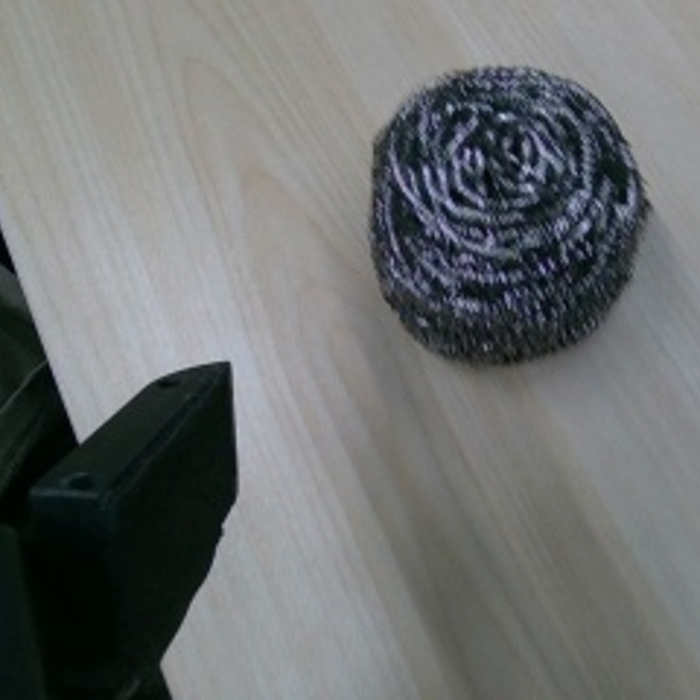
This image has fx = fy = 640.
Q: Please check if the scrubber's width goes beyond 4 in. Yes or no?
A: No
